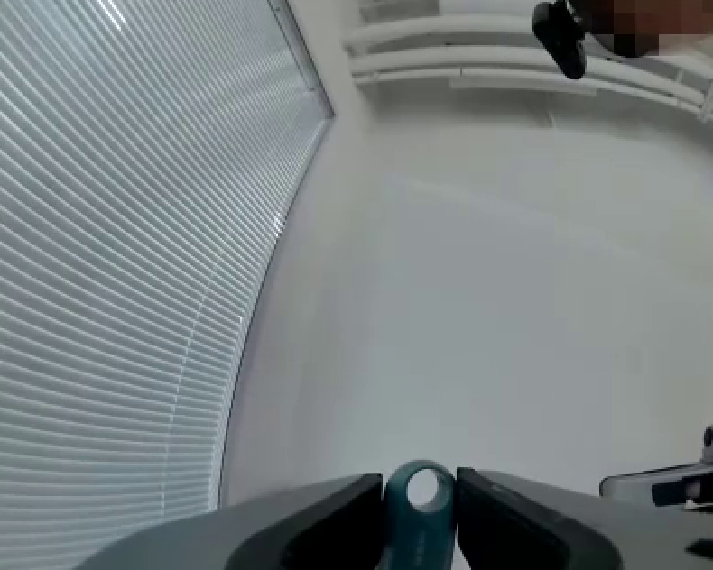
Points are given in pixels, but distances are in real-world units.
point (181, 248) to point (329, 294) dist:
58 cm
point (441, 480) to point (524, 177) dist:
135 cm
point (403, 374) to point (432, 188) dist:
84 cm
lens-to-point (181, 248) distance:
62 cm
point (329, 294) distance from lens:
110 cm
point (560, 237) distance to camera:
88 cm
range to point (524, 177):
108 cm
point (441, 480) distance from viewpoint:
8 cm
